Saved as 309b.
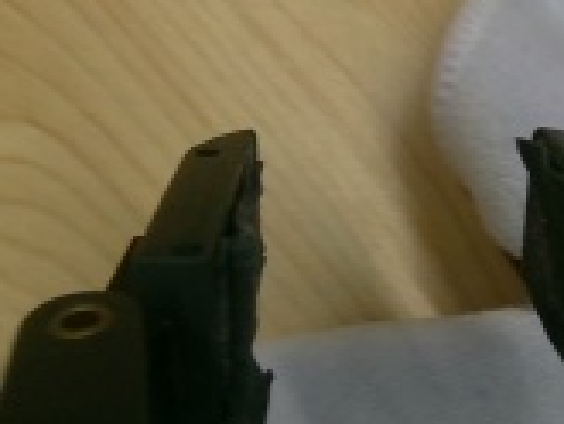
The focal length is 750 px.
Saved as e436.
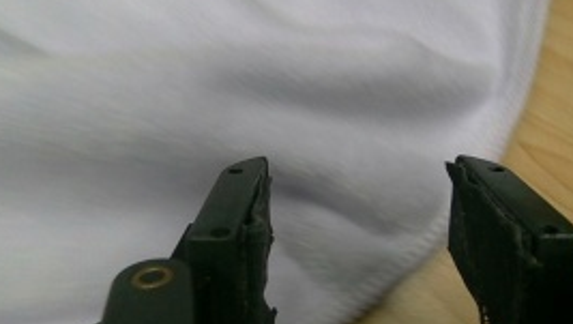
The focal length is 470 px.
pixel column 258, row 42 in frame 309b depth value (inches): 6.0
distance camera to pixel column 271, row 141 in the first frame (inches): 5.8
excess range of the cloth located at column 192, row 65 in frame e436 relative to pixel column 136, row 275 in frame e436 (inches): 2.5
